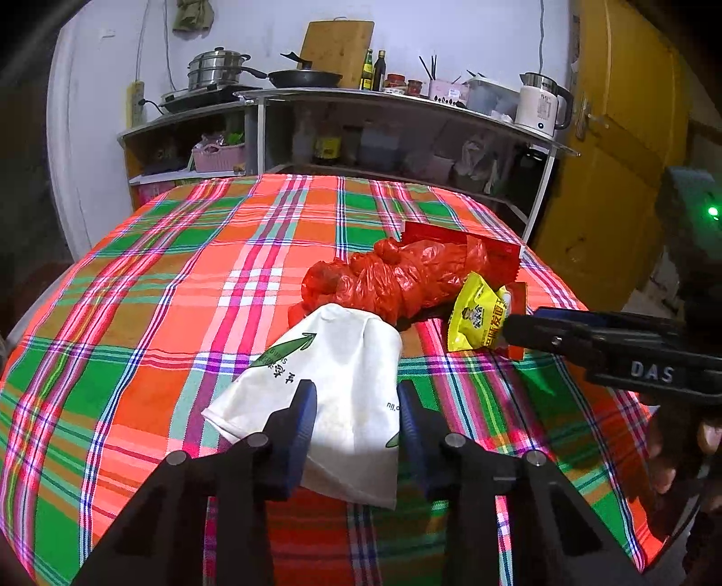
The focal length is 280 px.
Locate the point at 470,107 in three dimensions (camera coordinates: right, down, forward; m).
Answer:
(0.434, -0.805, 0.781)

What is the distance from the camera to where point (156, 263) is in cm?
21.1

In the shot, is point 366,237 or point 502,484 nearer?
point 502,484

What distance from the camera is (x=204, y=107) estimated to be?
69.7 cm

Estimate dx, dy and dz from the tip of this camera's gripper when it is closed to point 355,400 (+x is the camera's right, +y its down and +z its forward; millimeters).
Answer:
(-1, 0, -19)

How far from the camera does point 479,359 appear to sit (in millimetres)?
168

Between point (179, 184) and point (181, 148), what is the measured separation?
6.96 inches

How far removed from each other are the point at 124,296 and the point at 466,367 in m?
0.268

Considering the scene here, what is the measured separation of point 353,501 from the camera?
0.092 m

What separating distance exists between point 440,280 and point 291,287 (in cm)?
10.5

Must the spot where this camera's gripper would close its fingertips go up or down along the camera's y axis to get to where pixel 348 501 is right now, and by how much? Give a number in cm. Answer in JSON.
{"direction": "down", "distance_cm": 4.0}

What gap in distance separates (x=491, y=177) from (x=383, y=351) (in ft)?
3.965

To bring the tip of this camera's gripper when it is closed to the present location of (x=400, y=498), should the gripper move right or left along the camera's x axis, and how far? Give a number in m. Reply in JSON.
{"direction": "right", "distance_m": 0.019}

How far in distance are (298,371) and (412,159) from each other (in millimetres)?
1163

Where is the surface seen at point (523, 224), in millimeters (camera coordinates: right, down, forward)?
(642, -352, 896)

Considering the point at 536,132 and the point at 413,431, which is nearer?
the point at 413,431

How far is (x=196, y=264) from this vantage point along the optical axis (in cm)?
21.2

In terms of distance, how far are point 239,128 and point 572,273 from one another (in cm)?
153.8

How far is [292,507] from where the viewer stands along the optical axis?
0.304 feet

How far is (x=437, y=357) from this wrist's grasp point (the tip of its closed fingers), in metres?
0.061

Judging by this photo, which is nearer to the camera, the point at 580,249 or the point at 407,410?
the point at 407,410

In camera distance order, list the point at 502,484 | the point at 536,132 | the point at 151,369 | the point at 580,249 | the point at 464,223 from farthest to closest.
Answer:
1. the point at 580,249
2. the point at 536,132
3. the point at 464,223
4. the point at 151,369
5. the point at 502,484

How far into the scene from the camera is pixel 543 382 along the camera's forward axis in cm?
15.6

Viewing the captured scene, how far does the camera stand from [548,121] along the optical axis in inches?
22.59

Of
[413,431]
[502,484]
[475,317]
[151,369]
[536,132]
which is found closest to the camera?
[502,484]

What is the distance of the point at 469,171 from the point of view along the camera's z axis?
1.001m

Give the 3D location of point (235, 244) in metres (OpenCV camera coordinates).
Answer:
(-0.117, -0.068, 0.242)
